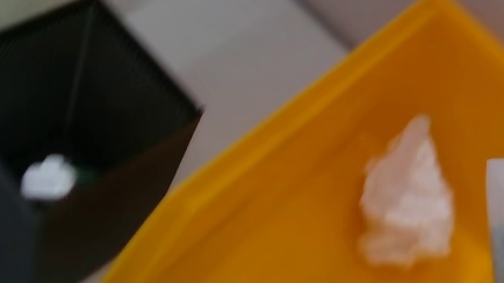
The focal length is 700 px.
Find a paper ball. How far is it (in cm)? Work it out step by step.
Pixel: (405, 193)
Edges: (406, 125), (406, 266)
Span in the image = 266 - 125 = 141 px
Physical span ≈ 7.5 cm
Distance from the camera = focal length × physical span / span in the image = 700 × 7.5 / 141 = 37.2 cm
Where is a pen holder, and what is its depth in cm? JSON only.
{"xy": [100, 118], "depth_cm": 33.0}
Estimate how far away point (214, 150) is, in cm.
40.0
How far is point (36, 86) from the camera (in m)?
0.307
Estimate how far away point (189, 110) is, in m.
0.282
